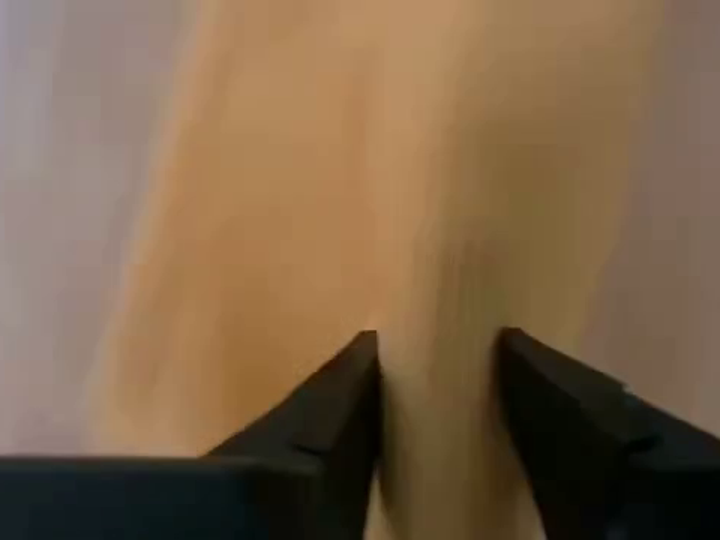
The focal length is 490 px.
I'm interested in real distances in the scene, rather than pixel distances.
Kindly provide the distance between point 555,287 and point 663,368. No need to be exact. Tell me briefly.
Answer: About 0.04 m.
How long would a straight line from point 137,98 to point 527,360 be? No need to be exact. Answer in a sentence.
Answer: The distance is about 0.15 m.
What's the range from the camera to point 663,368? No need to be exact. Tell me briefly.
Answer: About 0.14 m from the camera.
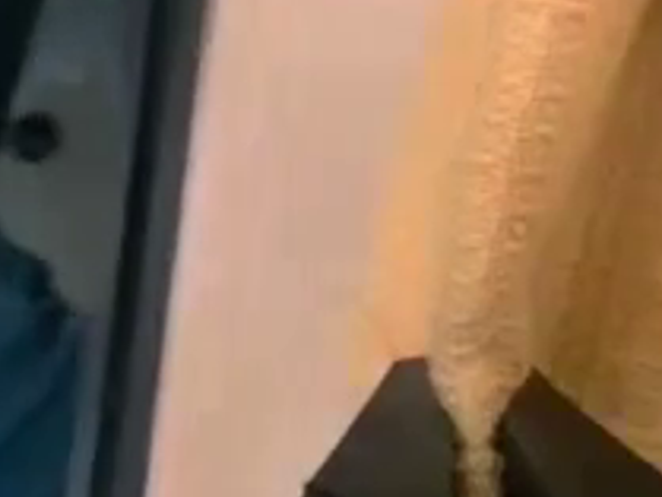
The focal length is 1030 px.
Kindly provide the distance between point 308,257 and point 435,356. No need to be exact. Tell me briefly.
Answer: About 0.06 m.
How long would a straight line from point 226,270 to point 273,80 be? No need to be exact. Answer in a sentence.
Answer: The distance is about 0.03 m.
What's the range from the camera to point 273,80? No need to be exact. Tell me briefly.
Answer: About 0.16 m from the camera.
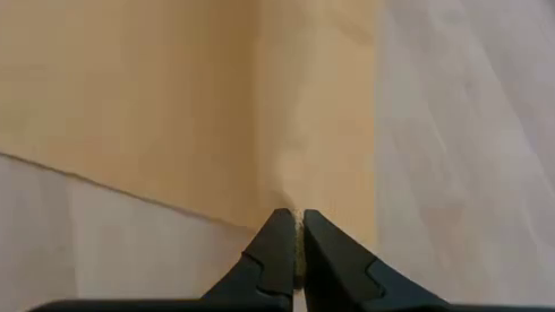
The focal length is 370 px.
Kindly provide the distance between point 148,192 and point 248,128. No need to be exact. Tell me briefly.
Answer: About 0.08 m.
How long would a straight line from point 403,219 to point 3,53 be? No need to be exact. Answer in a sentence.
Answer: The distance is about 0.30 m.
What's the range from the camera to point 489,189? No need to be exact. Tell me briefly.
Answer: About 0.31 m from the camera.
